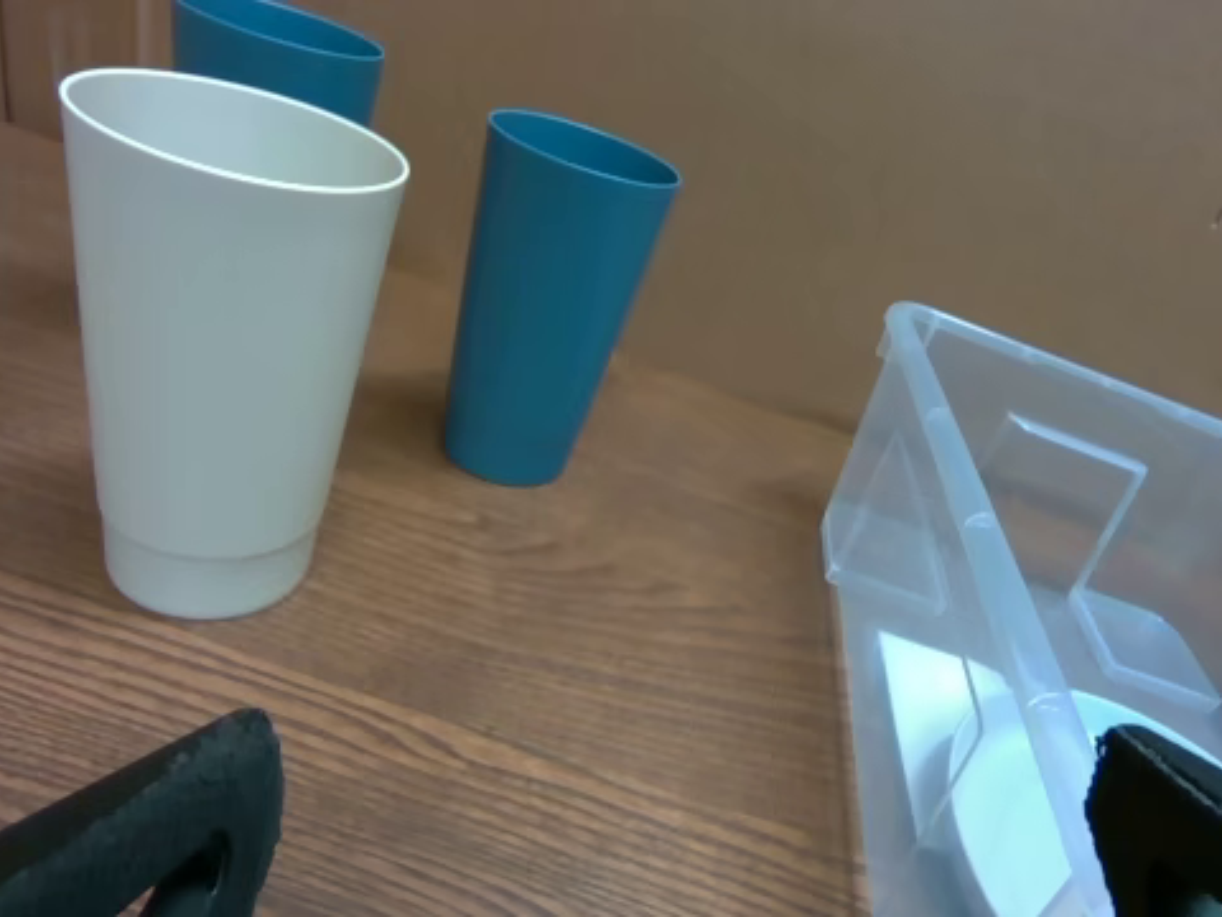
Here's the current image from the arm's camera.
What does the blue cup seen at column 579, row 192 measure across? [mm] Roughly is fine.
75 millimeters.
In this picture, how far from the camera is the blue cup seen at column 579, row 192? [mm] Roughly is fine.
337 millimeters.
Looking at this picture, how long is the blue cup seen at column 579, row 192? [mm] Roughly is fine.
180 millimeters.
